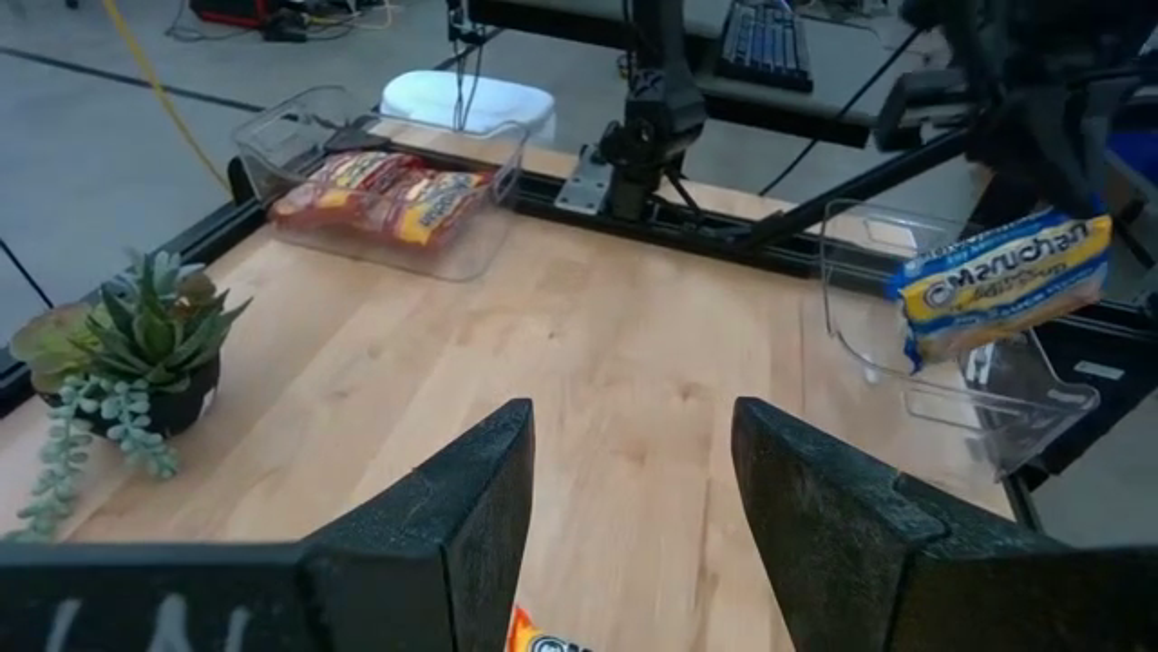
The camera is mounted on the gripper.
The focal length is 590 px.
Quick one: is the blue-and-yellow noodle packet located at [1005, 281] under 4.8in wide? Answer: yes
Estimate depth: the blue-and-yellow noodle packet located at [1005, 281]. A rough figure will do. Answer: By my estimate, the blue-and-yellow noodle packet located at [1005, 281] is 13in from the camera.
